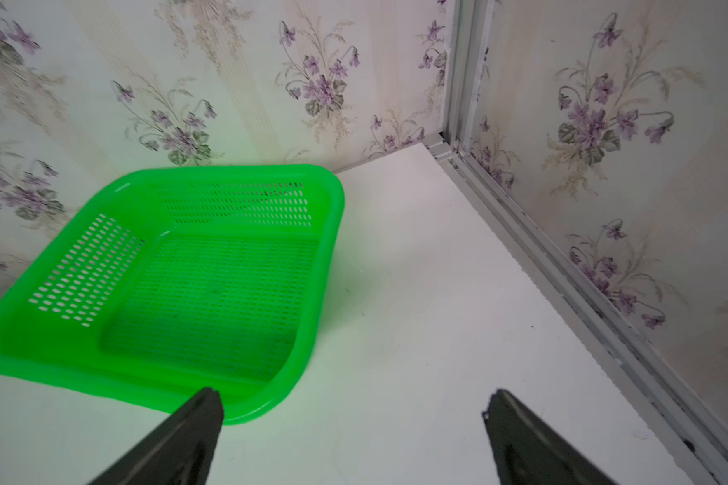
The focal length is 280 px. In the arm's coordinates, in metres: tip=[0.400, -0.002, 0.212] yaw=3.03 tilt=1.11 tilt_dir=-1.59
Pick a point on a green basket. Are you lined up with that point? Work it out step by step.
Green basket: pixel (170, 297)
Going straight down, the gripper lands at: (388, 443)
Error right in the image ≈ -0.293 m
Error up in the image ≈ 0.160 m
Image right, in the arm's axes = (cos(yaw), sin(yaw)) = (cos(3.03), sin(3.03)) = (-0.994, 0.111)
Image up, in the arm's axes = (-sin(yaw), cos(yaw)) = (-0.111, -0.994)
Move = error right · image right + error up · image up = -0.293 · (-0.994, 0.111) + 0.160 · (-0.111, -0.994) = (0.273, -0.192) m
Goal = tip + move = (0.400, -0.002) + (0.273, -0.192) = (0.673, -0.194) m
Distance to move = √(0.273² + (-0.192)²) = 0.334 m
Lined up (within 0.02 m)? 0.334 ≥ 0.02, so no
